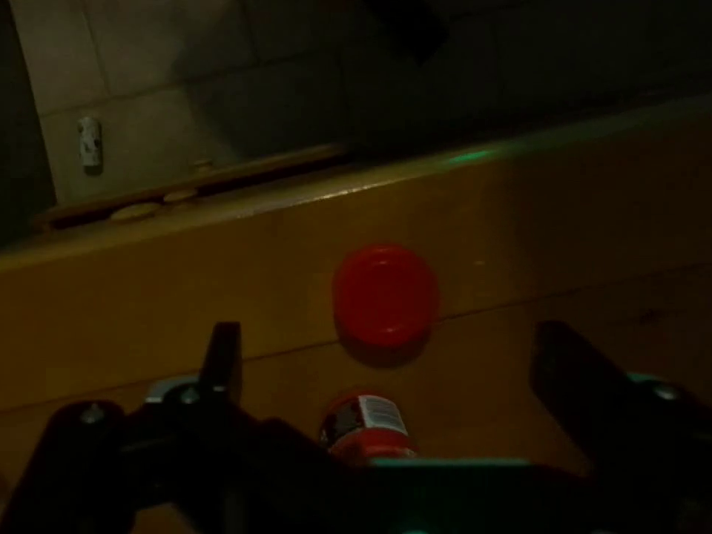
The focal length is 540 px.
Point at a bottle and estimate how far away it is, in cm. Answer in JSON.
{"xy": [366, 428], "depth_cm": 26.8}
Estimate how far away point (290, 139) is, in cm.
119.1
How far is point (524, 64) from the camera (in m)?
1.15
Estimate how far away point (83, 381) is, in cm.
31.3
